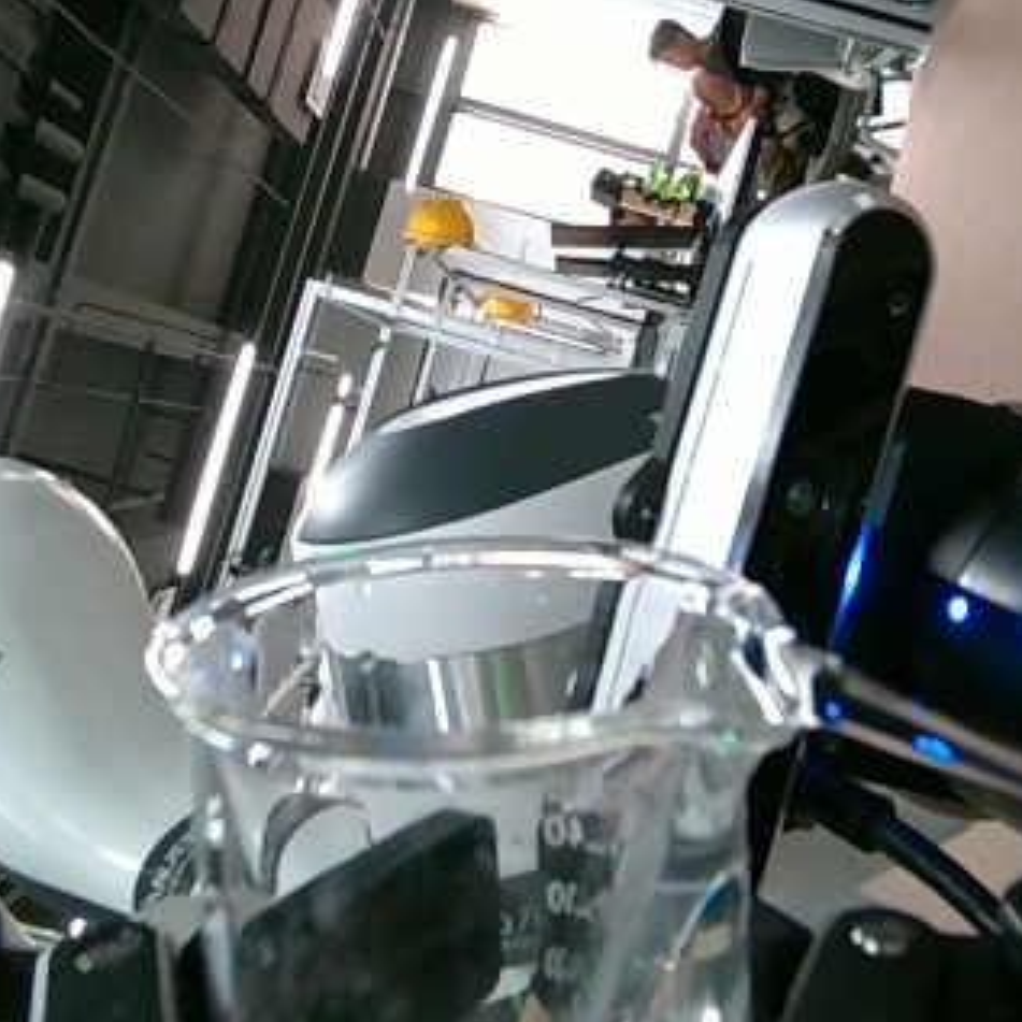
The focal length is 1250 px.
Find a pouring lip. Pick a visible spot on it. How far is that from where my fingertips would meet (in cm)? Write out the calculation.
Where the fingertips would meet: at (528, 813), depth ≈ 16.4 cm
Pouring lip: at (756, 723), depth ≈ 10.5 cm
Forward = object depth - fingertip depth = 10.5 - 16.4 = -5.9 cm
Right of the fingertips ≈ 2.3 cm
Down from the fingertips ≈ -2.9 cm
Straight-line distance = √(forward² + right² + down²) = √((-5.9)² + 2.3² + (-2.9)²) = 7.0 cm
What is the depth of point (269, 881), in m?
0.090
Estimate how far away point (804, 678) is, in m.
0.111
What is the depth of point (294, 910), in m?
0.090
